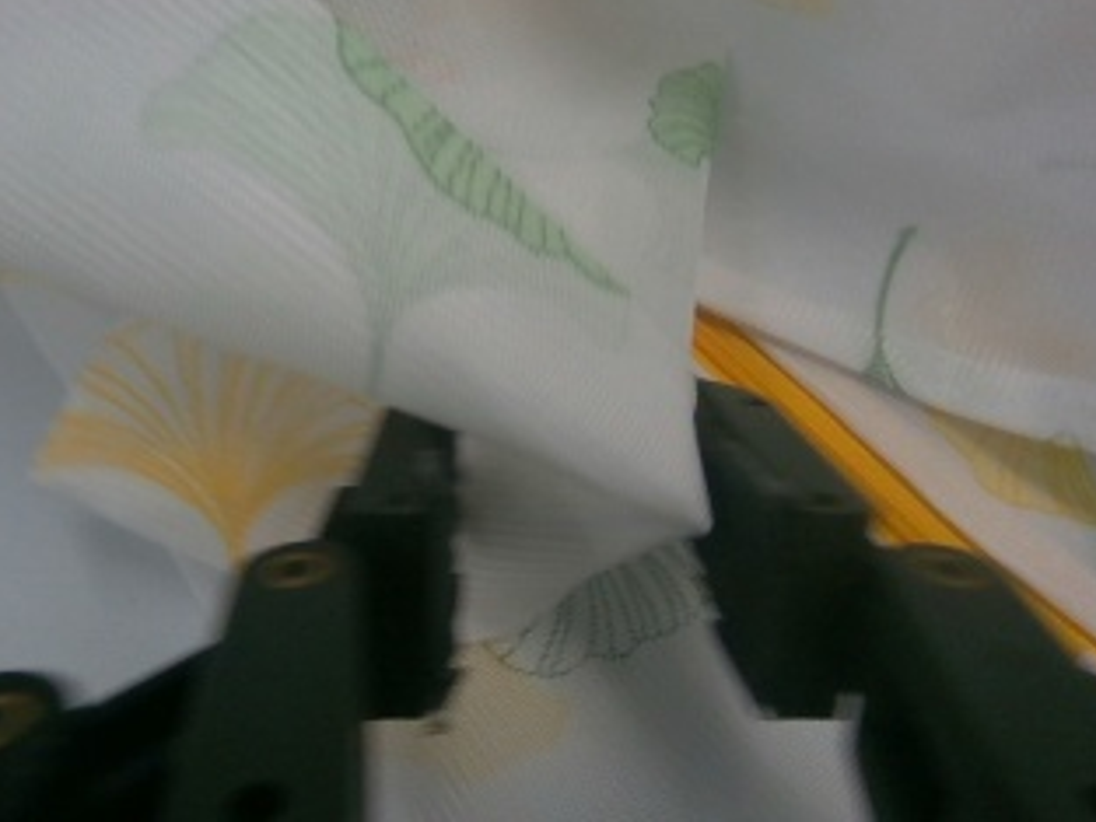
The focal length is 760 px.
Which side edge, left or right, would the orange strip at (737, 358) leave the frame through if it took the shortest horizontal path out?
right
To centre the orange strip in a zoomed-in view, which direction should the image itself be dragged, right or left?
left
Working up from the photo's lower edge, would the green ginkgo leaf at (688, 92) be met later than the orange strip?
yes
